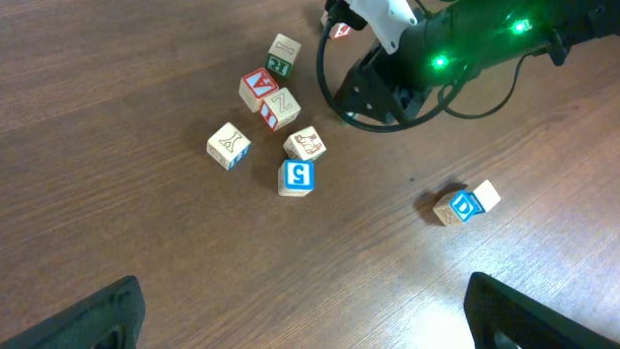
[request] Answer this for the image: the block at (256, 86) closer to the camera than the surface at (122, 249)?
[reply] No
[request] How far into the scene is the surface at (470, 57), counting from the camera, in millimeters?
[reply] The surface at (470, 57) appears at a camera distance of 244 millimeters.
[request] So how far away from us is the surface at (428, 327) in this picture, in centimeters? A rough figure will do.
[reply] The surface at (428, 327) appears at a camera distance of 36 centimeters.
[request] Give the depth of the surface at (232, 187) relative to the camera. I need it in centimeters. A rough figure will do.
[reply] The camera is separated from the surface at (232, 187) by 34 centimeters.
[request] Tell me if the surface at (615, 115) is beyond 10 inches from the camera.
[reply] Yes
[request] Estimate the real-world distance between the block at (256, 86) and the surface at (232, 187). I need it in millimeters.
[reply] A string stretched from the block at (256, 86) to the surface at (232, 187) would measure 107 millimeters.
